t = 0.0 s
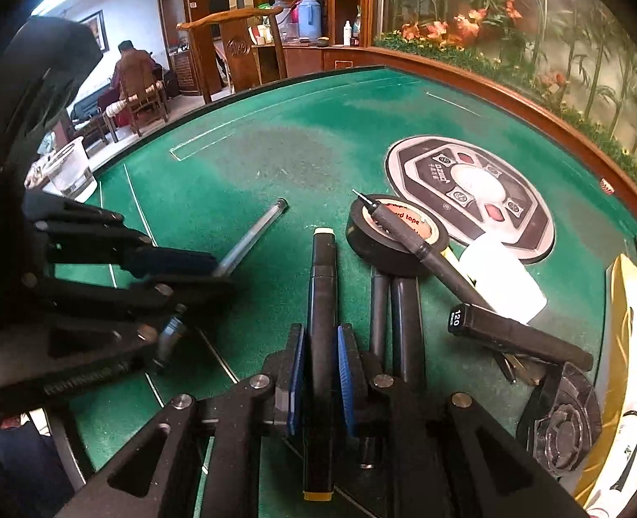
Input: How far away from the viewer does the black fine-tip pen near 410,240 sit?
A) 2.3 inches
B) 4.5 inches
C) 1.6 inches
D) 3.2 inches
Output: B)
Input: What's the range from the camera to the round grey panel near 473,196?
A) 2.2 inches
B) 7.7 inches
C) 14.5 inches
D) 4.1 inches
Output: B)
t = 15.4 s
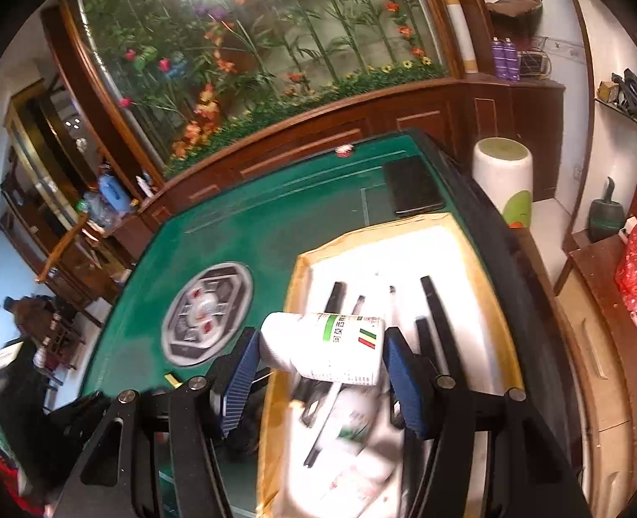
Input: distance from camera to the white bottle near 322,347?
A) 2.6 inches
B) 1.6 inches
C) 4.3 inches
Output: C)
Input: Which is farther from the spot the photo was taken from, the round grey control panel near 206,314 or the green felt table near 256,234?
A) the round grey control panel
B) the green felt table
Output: B)
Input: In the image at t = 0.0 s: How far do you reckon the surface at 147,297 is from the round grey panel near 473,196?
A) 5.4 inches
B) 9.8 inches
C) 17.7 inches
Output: B)
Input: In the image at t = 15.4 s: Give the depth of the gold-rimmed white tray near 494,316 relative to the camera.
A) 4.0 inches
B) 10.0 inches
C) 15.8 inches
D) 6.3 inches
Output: D)
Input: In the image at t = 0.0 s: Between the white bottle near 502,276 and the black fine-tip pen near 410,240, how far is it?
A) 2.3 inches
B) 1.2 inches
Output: A)
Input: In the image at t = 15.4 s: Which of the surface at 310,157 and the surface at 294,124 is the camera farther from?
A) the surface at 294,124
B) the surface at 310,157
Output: A)
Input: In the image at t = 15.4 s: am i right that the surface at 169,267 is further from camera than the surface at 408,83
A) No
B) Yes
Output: A)
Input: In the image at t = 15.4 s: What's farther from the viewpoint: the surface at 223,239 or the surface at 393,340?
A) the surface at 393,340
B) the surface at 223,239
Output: B)
